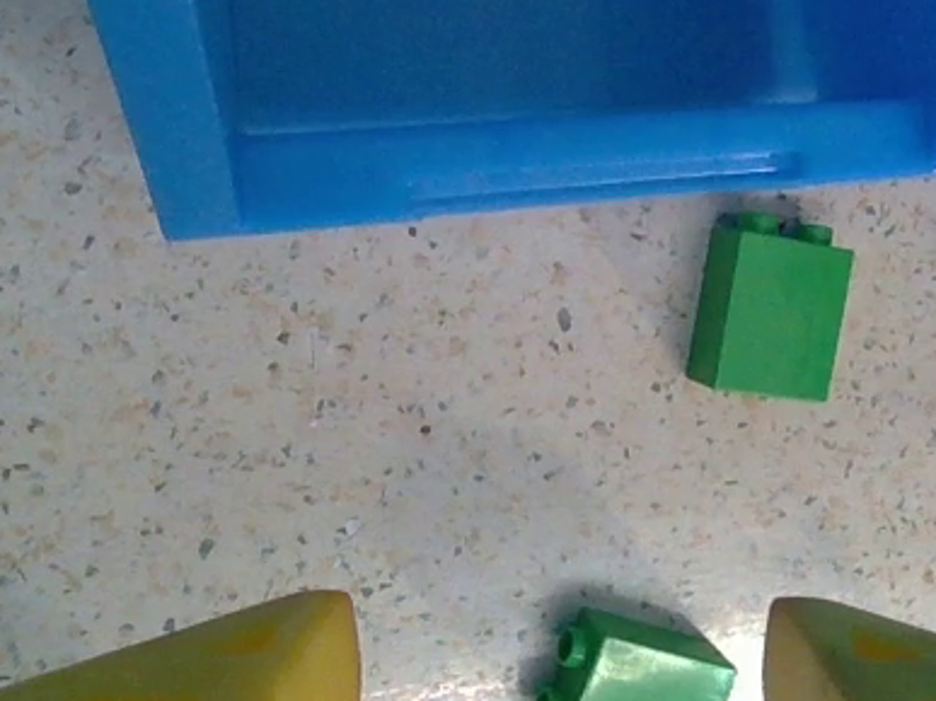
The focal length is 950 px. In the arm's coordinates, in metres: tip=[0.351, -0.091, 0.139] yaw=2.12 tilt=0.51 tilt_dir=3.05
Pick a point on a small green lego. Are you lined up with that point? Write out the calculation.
Small green lego: pixel (775, 284)
Going straight down, the gripper lands at: (386, 412)
Gap right in the picture ~ 0.089 m
Gap up in the picture ~ 0.029 m
Picture right, in the arm's axes = (cos(yaw), sin(yaw)) = (cos(2.12), sin(2.12)) = (-0.522, 0.853)
Picture up, in the arm's axes = (-sin(yaw), cos(yaw)) = (-0.853, -0.522)
Move = gap right * picture right + gap up * picture up = 0.089 * (-0.522, 0.853) + 0.029 * (-0.853, -0.522) = (-0.071, 0.061) m
Goal = tip + move = (0.351, -0.091) + (-0.071, 0.061) = (0.280, -0.030) m
Length of the move = sqrt((-0.071)**2 + 0.061**2) = 0.094 m
Lined up (within 0.02 m)? 0.094 >= 0.02, so no
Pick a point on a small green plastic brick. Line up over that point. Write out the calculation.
Small green plastic brick: pixel (634, 699)
Going straight down, the gripper lands at: (386, 412)
Gap right in the picture ~ 0.055 m
Gap up in the picture ~ -0.070 m
Picture right, in the arm's axes = (cos(yaw), sin(yaw)) = (cos(2.12), sin(2.12)) = (-0.522, 0.853)
Picture up, in the arm's axes = (-sin(yaw), cos(yaw)) = (-0.853, -0.522)
Move = gap right * picture right + gap up * picture up = 0.055 * (-0.522, 0.853) + (-0.070) * (-0.853, -0.522) = (0.031, 0.083) m
Goal = tip + move = (0.351, -0.091) + (0.031, 0.083) = (0.382, -0.008) m
Length of the move = sqrt(0.031**2 + 0.083**2) = 0.089 m
Lined up already (within 0.02 m)? 0.089 >= 0.02, so no
